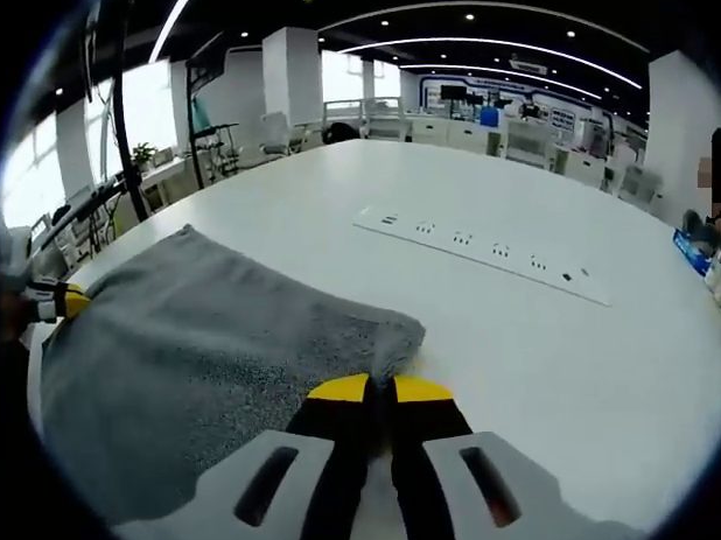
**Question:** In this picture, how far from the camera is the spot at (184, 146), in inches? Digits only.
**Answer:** 123.8

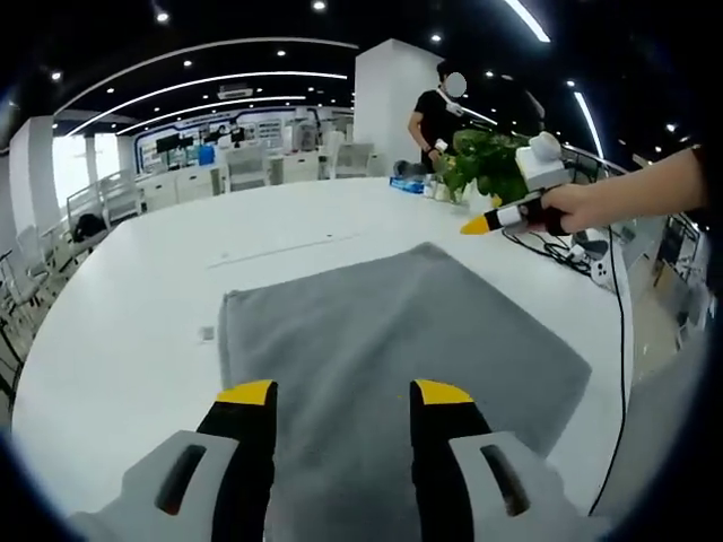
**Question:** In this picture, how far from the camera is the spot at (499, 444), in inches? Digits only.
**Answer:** 2.0

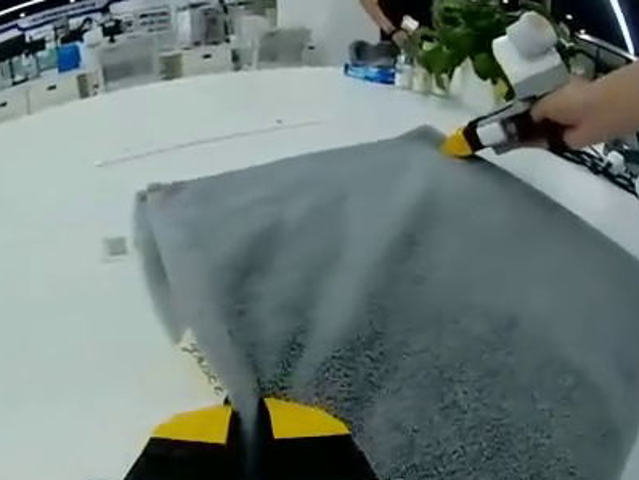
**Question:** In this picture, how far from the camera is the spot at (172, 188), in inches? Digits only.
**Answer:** 9.8

